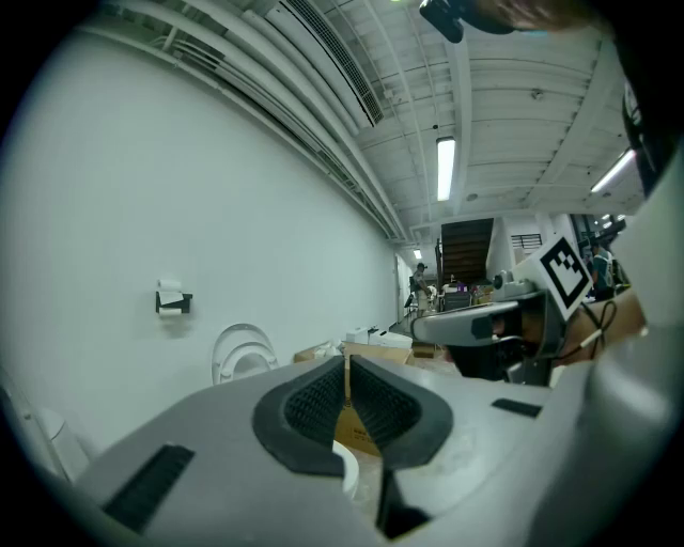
Which is nearer in depth, the spot at (383, 193) or the spot at (455, 262)? Reply in plain English.
Of the two, the spot at (383, 193) and the spot at (455, 262), the one nearest the camera is the spot at (383, 193).
For this image, determine the depth of the spot at (448, 196). Reply in plain English.
Along the camera's viewing axis, the spot at (448, 196) is 199 centimeters out.
Taking the spot at (292, 323) as the closer one, how much farther is the spot at (374, 249)? Reply in plain English.
Depth-wise, the spot at (374, 249) exceeds the spot at (292, 323) by 188 centimeters.
Give the depth of the spot at (238, 202) relative to the camera. Reply in plain English.
The depth of the spot at (238, 202) is 88 centimeters.
What depth would a depth sensor at the camera report for the spot at (452, 159)? Reply in plain English.
Along the camera's viewing axis, the spot at (452, 159) is 133 centimeters out.
